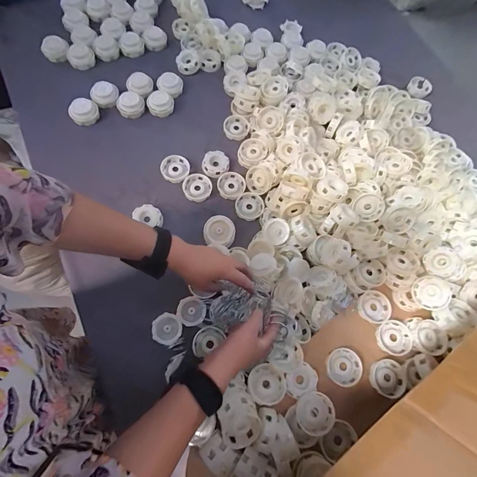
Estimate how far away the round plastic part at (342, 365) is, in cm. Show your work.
Endpoints: (345, 347), (345, 387)
Real span ~ 7.2 cm
Apparent span = 387 - 347 = 40 px
Focal length ~ 290 px
Distance from the camera = focal length * real span / apparent span = 290 * 7.2 / 40 = 52.2 cm
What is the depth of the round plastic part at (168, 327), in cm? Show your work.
Endpoints: (167, 312), (167, 346)
Real span ~ 6.2 cm
Apparent span = 346 - 312 = 34 px
Distance from the camera = focal length * real span / apparent span = 290 * 6.2 / 34 = 52.9 cm
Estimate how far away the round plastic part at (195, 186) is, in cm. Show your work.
Endpoints: (181, 188), (212, 188)
Real span ~ 6.8 cm
Apparent span = 212 - 181 = 31 px
Distance from the camera = focal length * real span / apparent span = 290 * 6.8 / 31 = 63.6 cm
